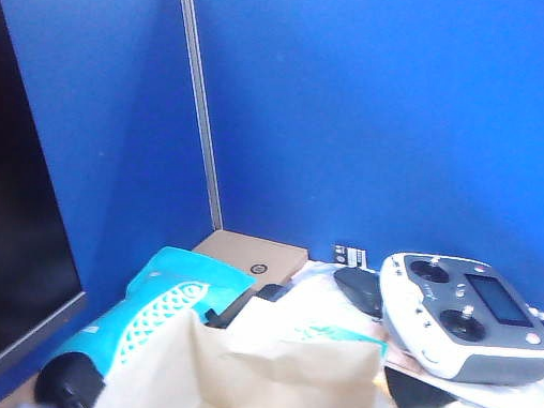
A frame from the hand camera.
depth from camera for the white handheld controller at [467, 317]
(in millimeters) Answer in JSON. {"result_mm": 496}
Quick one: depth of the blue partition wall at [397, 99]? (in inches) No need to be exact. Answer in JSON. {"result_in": 22}
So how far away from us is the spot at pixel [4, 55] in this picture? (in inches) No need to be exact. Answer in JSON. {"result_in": 14}
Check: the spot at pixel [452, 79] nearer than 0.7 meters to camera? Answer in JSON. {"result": true}
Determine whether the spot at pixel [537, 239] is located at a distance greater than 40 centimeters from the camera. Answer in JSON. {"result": true}
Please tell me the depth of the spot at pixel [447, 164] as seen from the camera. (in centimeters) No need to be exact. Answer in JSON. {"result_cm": 57}
